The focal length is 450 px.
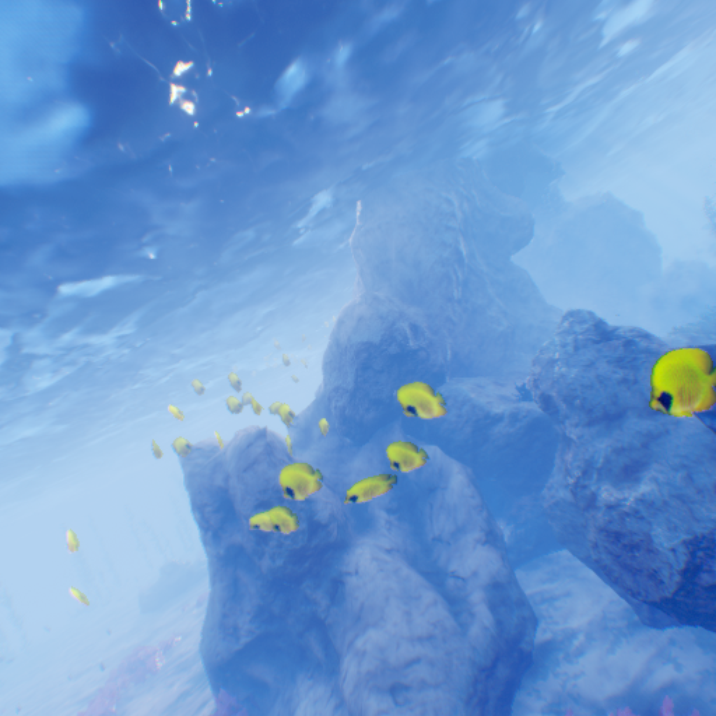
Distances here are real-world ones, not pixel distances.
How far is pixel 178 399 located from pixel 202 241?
1045 inches

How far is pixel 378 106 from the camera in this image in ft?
41.3

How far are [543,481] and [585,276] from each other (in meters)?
22.7

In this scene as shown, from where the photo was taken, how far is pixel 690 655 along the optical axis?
874 cm

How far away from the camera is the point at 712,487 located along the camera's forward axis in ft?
25.3

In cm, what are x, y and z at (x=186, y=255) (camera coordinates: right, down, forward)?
(-581, -350, 1483)

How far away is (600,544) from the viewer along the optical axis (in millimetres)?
8128

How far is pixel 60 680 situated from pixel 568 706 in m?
27.4

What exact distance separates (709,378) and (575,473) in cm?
628

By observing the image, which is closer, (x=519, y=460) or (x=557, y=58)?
(x=519, y=460)

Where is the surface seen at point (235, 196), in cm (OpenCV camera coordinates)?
(-364, -482, 1303)

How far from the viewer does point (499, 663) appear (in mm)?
9357

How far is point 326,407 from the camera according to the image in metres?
14.6

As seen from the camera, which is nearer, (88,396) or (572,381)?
(572,381)

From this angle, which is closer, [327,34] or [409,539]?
[327,34]

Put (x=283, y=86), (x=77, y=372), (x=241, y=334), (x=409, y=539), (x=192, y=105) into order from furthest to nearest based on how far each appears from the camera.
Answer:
(x=241, y=334) → (x=77, y=372) → (x=409, y=539) → (x=283, y=86) → (x=192, y=105)

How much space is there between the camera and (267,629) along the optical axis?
11.1m

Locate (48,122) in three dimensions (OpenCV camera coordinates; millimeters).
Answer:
(-5503, -4194, 7628)

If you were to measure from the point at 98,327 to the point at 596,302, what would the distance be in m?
29.4

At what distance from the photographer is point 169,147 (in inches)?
384

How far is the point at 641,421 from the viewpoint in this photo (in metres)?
9.15

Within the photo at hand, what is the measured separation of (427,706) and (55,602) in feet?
269

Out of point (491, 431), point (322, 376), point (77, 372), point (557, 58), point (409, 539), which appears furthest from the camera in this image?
point (77, 372)
